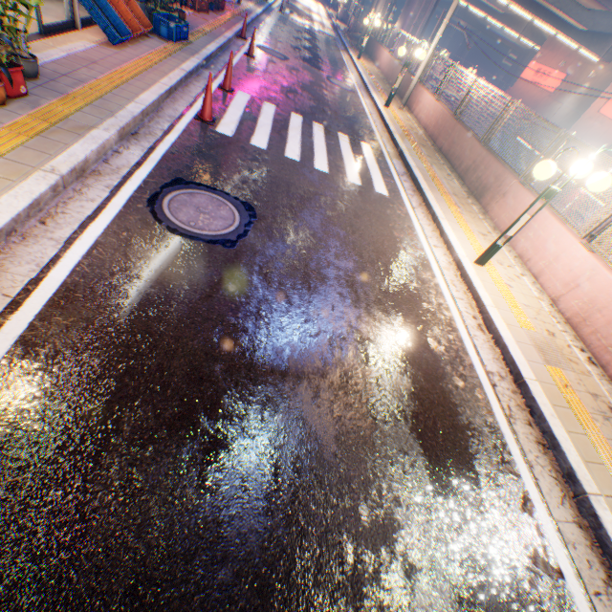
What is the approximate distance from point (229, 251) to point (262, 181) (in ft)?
7.24

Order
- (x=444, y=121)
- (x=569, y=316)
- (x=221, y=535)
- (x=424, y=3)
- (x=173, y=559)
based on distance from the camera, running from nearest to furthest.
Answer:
(x=173, y=559)
(x=221, y=535)
(x=569, y=316)
(x=444, y=121)
(x=424, y=3)

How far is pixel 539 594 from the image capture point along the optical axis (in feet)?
8.64

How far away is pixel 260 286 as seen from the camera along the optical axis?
12.6ft

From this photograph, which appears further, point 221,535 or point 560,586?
point 560,586

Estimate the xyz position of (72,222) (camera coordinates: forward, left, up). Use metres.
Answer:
(3.43, 2.62, 0.94)

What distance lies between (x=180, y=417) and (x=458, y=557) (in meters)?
2.63

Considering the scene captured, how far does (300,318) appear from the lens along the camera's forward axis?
372 centimetres

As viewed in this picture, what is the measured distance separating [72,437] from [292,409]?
1.71 m

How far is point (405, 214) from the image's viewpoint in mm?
6965

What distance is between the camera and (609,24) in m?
22.3

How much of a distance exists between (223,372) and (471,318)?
4.16 metres

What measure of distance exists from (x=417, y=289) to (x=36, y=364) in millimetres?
4852

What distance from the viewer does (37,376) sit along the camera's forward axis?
2.36 metres

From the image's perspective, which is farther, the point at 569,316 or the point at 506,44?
the point at 506,44

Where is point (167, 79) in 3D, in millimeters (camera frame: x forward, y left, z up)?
(6566, 2965, 4853)

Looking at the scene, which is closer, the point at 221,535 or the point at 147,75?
the point at 221,535

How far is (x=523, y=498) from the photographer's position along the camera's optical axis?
3.20 metres

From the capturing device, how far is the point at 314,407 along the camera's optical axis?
9.90ft

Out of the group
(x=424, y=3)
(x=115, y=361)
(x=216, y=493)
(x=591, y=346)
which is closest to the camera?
(x=216, y=493)

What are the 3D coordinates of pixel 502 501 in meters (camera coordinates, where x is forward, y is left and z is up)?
(3.09, -1.98, -1.97)

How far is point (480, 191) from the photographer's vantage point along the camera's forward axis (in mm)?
8680

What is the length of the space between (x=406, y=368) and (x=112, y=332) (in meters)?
3.24
